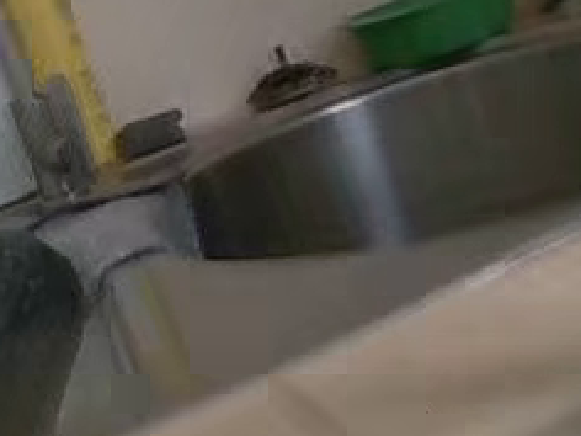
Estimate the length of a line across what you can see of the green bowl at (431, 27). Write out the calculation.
Actual size ≈ 12.2 cm
Edges: (362, 50), (514, 0)
Size in pixels = √((514 − 362)² + (50 − 0)²) = 160 px
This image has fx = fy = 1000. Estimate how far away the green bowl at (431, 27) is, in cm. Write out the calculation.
Distance = focal length × actual size ÷ size in pixels = 1000 × 12.2 ÷ 160 = 76.2 cm
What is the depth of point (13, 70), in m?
0.639
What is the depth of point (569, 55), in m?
0.707
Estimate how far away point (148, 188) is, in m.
0.612
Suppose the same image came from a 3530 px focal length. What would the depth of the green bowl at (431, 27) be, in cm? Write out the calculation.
Distance = focal length × actual size ÷ size in pixels = 3530 × 12.2 ÷ 160 = 269.2 cm
